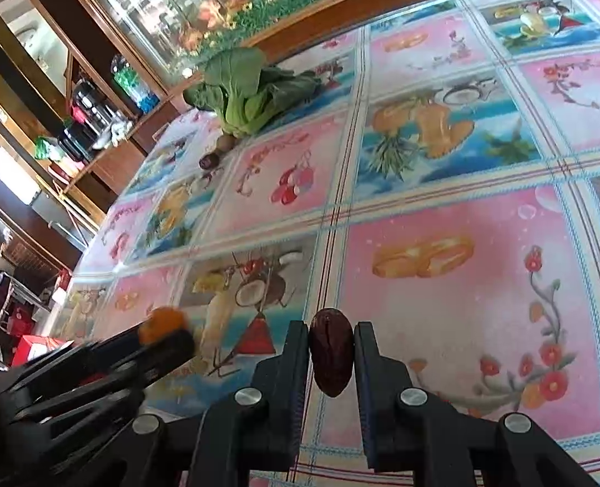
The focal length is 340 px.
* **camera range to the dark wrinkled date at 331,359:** 4.3 inches
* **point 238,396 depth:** 3.1 inches
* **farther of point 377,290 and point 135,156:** point 135,156
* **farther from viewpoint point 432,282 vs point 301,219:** point 301,219
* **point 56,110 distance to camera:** 64.4 inches
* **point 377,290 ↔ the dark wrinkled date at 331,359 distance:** 2.5 inches
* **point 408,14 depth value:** 14.1 inches
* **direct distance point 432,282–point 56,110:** 92.8 inches
